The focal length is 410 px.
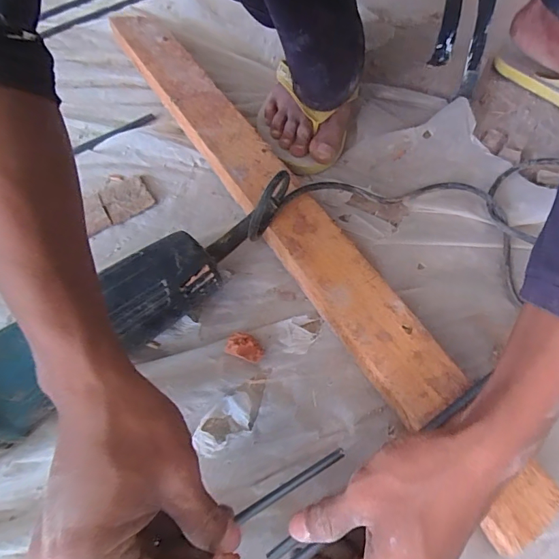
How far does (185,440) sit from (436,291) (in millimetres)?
244

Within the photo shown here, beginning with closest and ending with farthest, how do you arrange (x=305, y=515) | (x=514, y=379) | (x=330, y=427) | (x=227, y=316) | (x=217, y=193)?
1. (x=514, y=379)
2. (x=305, y=515)
3. (x=330, y=427)
4. (x=227, y=316)
5. (x=217, y=193)

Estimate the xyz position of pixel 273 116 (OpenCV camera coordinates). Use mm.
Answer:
(-3, -177, 451)

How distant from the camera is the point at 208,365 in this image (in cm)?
33.6

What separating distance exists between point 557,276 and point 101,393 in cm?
22.9

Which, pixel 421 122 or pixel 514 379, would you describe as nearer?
pixel 514 379

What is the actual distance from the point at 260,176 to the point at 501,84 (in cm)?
34.4

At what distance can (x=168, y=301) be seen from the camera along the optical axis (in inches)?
12.47

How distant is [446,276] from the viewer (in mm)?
360

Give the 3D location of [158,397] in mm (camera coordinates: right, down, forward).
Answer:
(-61, 62, 226)

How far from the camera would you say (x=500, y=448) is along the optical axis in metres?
0.173

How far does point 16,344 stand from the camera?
29.7 cm

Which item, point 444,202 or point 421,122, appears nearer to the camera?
point 444,202

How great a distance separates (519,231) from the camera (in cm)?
35.1

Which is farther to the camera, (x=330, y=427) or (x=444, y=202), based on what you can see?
(x=444, y=202)

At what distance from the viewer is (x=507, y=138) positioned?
1.437 feet

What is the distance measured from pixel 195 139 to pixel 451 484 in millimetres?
391

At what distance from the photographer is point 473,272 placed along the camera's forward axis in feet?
1.178

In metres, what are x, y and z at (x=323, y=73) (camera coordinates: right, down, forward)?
(0.037, -0.166, 0.329)

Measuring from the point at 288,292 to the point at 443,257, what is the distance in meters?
0.148

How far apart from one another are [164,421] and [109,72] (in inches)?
19.12

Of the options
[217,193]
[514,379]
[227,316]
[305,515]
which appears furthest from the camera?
[217,193]

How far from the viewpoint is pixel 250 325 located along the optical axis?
1.163 ft
